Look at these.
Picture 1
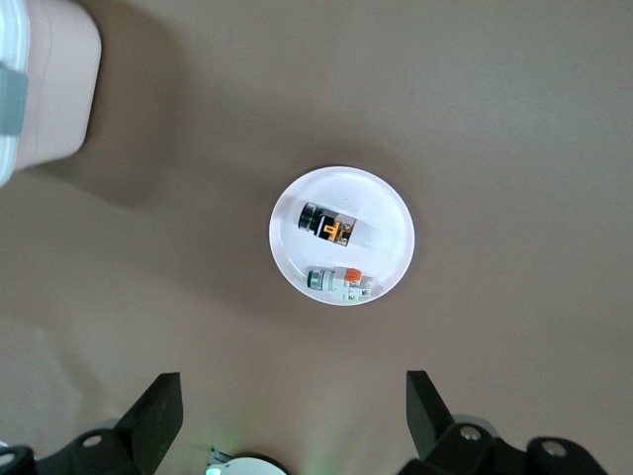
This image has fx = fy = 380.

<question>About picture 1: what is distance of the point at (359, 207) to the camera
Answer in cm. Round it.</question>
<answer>48 centimeters.</answer>
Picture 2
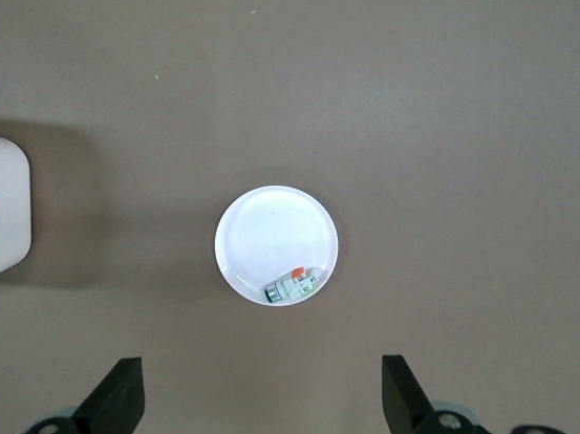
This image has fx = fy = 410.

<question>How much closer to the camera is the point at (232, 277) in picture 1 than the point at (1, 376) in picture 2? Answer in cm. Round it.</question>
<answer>12 centimeters.</answer>
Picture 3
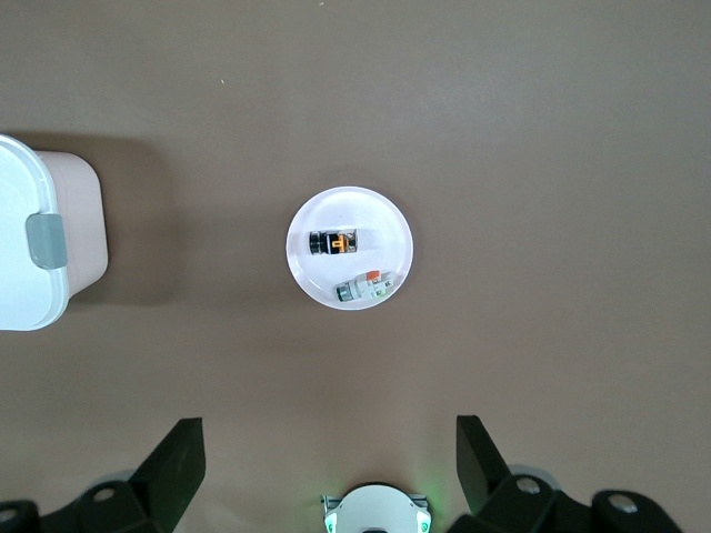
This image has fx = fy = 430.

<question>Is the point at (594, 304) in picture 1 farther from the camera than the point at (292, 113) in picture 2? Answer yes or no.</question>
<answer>No.</answer>
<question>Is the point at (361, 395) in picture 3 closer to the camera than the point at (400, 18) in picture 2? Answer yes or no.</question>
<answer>No.</answer>
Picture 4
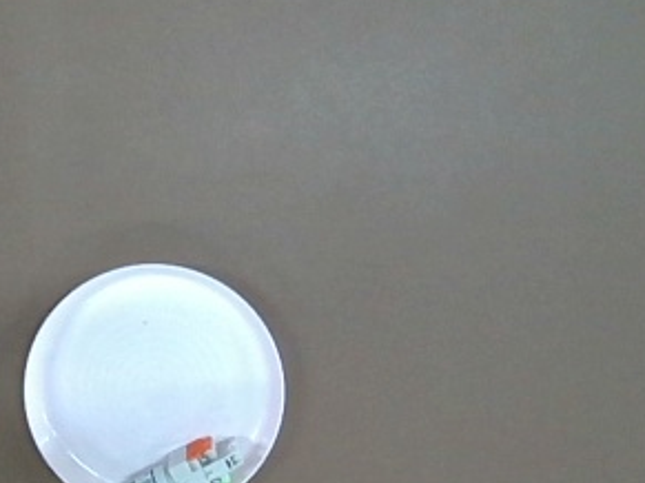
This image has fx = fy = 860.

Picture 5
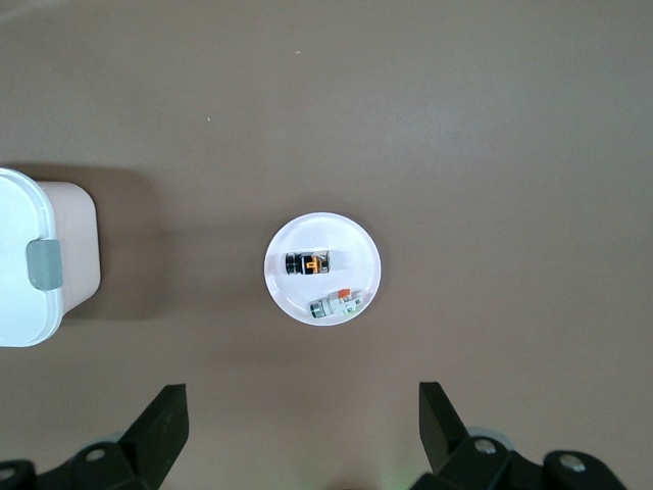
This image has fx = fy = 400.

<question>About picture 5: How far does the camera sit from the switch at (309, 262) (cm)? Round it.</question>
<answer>63 centimeters.</answer>
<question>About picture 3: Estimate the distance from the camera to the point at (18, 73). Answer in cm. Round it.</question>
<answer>60 centimeters.</answer>
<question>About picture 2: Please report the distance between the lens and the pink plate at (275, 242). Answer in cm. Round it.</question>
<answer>62 centimeters.</answer>
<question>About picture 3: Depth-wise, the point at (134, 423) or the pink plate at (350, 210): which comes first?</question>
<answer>The pink plate at (350, 210).</answer>
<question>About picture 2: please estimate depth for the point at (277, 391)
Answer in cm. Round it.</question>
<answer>67 centimeters.</answer>
